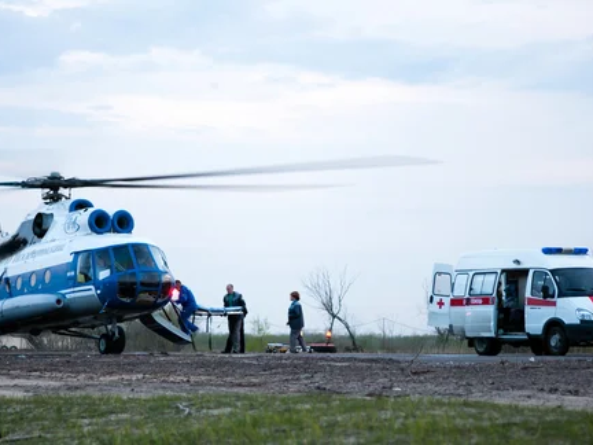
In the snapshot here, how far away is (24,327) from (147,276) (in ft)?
17.8

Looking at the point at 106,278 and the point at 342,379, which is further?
the point at 106,278

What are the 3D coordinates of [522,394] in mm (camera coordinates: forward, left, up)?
(13669, -2631, -2008)

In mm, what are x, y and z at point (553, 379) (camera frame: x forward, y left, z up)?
(16347, -3583, -2189)

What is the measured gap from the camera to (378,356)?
28.5 metres

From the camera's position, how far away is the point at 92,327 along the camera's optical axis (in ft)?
101

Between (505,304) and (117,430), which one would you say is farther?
(505,304)

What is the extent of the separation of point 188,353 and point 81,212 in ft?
19.6

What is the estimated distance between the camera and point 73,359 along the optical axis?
27264mm

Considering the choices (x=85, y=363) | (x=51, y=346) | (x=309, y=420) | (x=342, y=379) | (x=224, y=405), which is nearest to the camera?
(x=309, y=420)

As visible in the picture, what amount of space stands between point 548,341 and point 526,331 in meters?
0.83

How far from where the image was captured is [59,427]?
39.7 feet

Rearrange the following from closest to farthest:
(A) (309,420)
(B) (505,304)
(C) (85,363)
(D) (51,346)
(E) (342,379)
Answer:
(A) (309,420) < (E) (342,379) < (C) (85,363) < (B) (505,304) < (D) (51,346)

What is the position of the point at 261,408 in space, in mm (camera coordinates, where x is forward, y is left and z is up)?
(12018, 361, -1919)

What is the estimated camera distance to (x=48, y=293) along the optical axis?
30.1m

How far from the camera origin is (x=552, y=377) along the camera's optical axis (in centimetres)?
1701

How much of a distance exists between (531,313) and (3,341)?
31.6 metres

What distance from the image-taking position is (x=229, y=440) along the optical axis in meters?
10.1

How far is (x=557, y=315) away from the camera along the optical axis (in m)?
27.2

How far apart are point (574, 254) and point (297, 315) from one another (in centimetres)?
941

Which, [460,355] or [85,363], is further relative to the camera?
[460,355]

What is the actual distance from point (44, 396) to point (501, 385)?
19.8ft

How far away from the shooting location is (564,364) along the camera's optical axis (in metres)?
20.9
